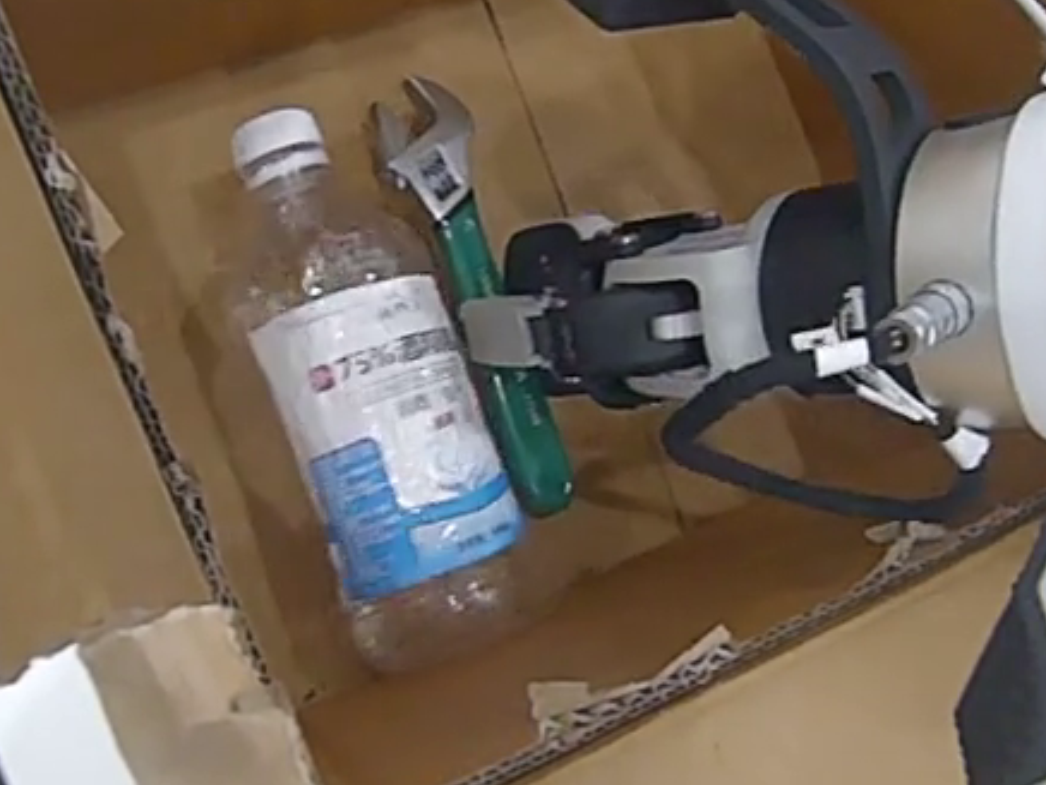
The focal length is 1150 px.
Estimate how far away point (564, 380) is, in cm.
36.5
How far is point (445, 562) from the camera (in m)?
0.352
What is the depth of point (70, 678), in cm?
38.6
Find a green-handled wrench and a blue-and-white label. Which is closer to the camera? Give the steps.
Green-handled wrench: pixel (428, 150), depth: about 39.6 cm
Blue-and-white label: pixel (363, 370), depth: about 34.8 cm
Comparison: 34.8 < 39.6
Closer to the camera: blue-and-white label
